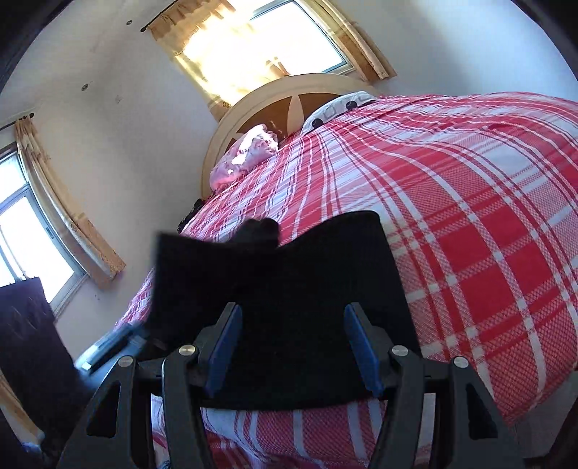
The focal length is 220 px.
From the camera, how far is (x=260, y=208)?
0.55 metres

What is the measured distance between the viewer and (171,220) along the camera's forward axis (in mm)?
2104

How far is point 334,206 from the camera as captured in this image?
255 millimetres

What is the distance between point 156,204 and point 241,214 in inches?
76.37

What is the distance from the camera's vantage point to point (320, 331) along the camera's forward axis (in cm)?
14.3

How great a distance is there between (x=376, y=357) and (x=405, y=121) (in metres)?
0.64

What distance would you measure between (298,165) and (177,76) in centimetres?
187.3

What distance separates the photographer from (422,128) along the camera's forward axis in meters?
0.37

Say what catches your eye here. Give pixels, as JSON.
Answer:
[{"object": "pants", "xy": [307, 271]}, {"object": "dark cabinet", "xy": [28, 342]}]

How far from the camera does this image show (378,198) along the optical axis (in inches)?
8.22

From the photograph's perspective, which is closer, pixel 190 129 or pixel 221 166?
pixel 221 166

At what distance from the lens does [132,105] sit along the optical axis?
4.887ft

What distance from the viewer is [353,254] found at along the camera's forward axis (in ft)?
0.52

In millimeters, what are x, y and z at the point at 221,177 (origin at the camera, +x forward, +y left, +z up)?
(1427, 483, 488)

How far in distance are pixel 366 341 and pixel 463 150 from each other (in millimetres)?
232

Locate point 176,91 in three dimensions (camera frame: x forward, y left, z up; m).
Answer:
(1.489, 1.087, 1.479)

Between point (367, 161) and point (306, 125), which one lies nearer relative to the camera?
point (367, 161)
